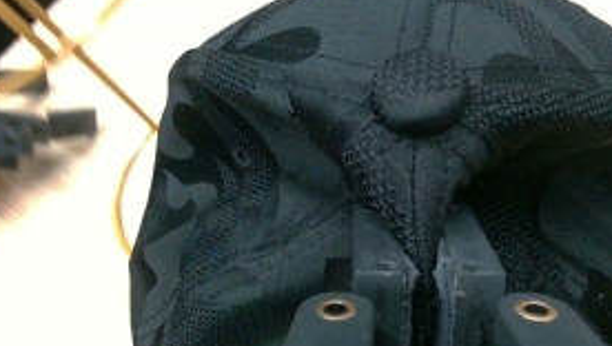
Which one is deeper in the image, the spot at column 327, row 231 or the spot at column 582, row 336?
Answer: the spot at column 327, row 231
Distance of the spot at column 114, row 218 from camera < 20 cm?
Answer: no
What's the z-distance of the spot at column 247, row 78 from the camera? A rough figure will do.
Answer: approximately 12 cm
How far from the camera would you say the spot at column 564, row 134 is? A rough figure will do.
Answer: approximately 9 cm
How far away does the spot at column 486, row 262 sit from the point where this was shot? A rough figure will do.
Answer: approximately 8 cm
what is distance between the spot at column 564, row 134 and the spot at column 582, row 336
A rough figure will do.
Answer: approximately 4 cm
At what distance from the camera does the spot at column 464, row 240 appear? A rough figure will do.
Answer: approximately 8 cm
